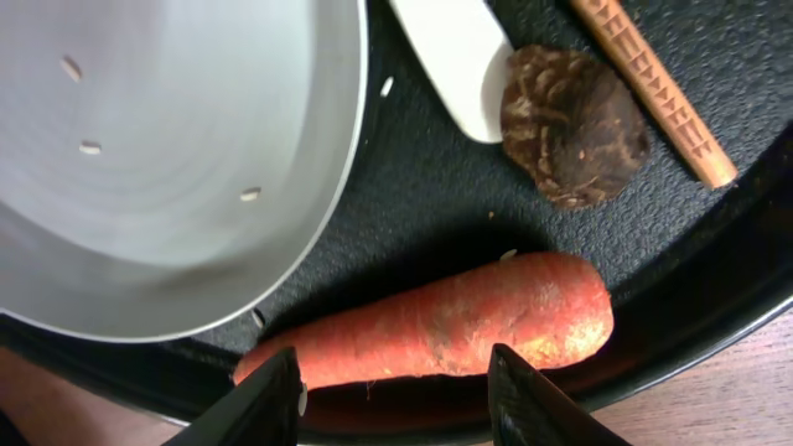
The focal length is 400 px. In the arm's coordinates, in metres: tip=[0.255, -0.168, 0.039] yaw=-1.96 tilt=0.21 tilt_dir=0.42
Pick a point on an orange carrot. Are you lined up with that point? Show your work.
Orange carrot: at (434, 322)
Where the gripper would land: (408, 310)
Gap right in the picture: about 0.008 m
Gap up in the picture: about 0.000 m
Picture right, in the arm's axes = (cos(yaw), sin(yaw)) = (cos(-1.96), sin(-1.96)) = (-0.379, -0.925)
Picture up, in the arm's axes = (-sin(yaw), cos(yaw)) = (0.925, -0.379)
Move = gap right * picture right + gap up * picture up = 0.008 * (-0.379, -0.925) + 0.000 * (0.925, -0.379) = (-0.003, -0.007) m
New position = tip + move = (0.255, -0.168) + (-0.003, -0.007) = (0.252, -0.175) m
Length of the move = sqrt((-0.003)^2 + (-0.007)^2) = 0.008 m
Lined up (within 0.02 m)? 0.008 < 0.02, so yes
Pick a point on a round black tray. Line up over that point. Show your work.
Round black tray: at (434, 198)
Where the gripper would land: (408, 310)
Gap right in the picture: about 0.005 m
Gap up in the picture: about 0.030 m
Picture right, in the arm's axes = (cos(yaw), sin(yaw)) = (cos(-1.96), sin(-1.96)) = (-0.379, -0.925)
Picture up, in the arm's axes = (-sin(yaw), cos(yaw)) = (0.925, -0.379)
Move = gap right * picture right + gap up * picture up = 0.005 * (-0.379, -0.925) + 0.030 * (0.925, -0.379) = (0.026, -0.016) m
New position = tip + move = (0.255, -0.168) + (0.026, -0.016) = (0.281, -0.184) m
Length of the move = sqrt(0.026^2 + (-0.016)^2) = 0.031 m
Lined up to begin with (within 0.02 m)? 0.031 >= 0.02, so no
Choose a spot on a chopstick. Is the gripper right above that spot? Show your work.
Chopstick: at (651, 87)
Where the gripper would land: (408, 310)
Gap right in the picture: about 0.061 m
Gap up in the picture: about 0.064 m
Picture right, in the arm's axes = (cos(yaw), sin(yaw)) = (cos(-1.96), sin(-1.96)) = (-0.379, -0.925)
Picture up, in the arm's axes = (-sin(yaw), cos(yaw)) = (0.925, -0.379)
Move = gap right * picture right + gap up * picture up = 0.061 * (-0.379, -0.925) + 0.064 * (0.925, -0.379) = (0.036, -0.081) m
New position = tip + move = (0.255, -0.168) + (0.036, -0.081) = (0.291, -0.249) m
Length of the move = sqrt(0.036^2 + (-0.081)^2) = 0.089 m
Lined up (within 0.02 m)? 0.089 >= 0.02, so no
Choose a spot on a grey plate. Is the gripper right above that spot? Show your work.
Grey plate: at (161, 161)
Where the gripper would land: (408, 310)
Gap right in the picture: about -0.086 m
Gap up in the picture: about 0.039 m
Picture right, in the arm's axes = (cos(yaw), sin(yaw)) = (cos(-1.96), sin(-1.96)) = (-0.379, -0.925)
Picture up, in the arm's axes = (-sin(yaw), cos(yaw)) = (0.925, -0.379)
Move = gap right * picture right + gap up * picture up = -0.086 * (-0.379, -0.925) + 0.039 * (0.925, -0.379) = (0.069, 0.065) m
New position = tip + move = (0.255, -0.168) + (0.069, 0.065) = (0.324, -0.103) m
Length of the move = sqrt(0.069^2 + 0.065^2) = 0.095 m
Lined up (within 0.02 m)? 0.095 >= 0.02, so no
